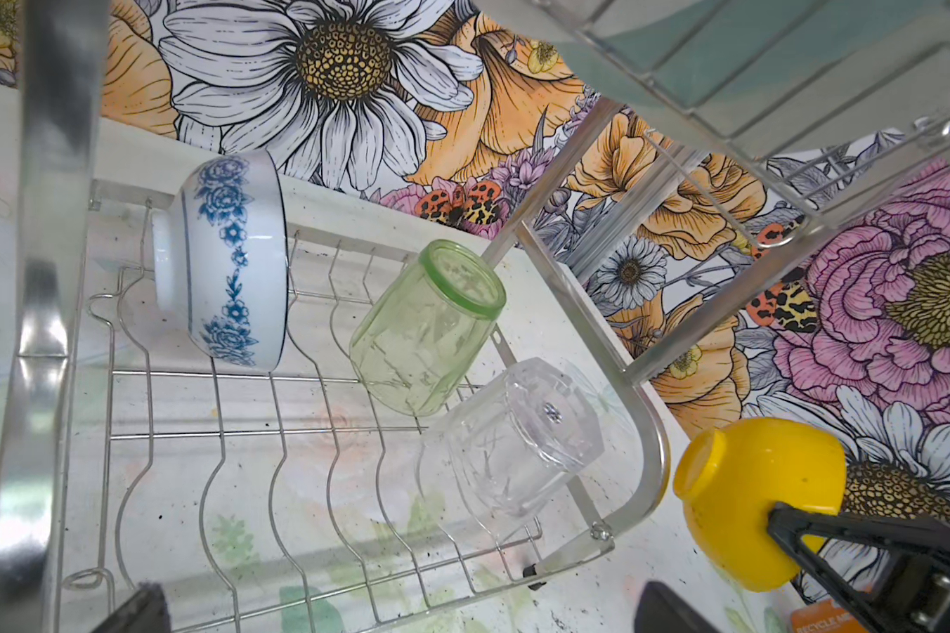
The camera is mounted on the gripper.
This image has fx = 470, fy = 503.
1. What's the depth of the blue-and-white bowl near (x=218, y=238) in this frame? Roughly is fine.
220 millimetres
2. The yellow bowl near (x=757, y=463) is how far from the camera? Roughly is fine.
292 millimetres
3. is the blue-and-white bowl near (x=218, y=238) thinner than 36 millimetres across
nope
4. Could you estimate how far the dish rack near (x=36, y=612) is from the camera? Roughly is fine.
109 millimetres
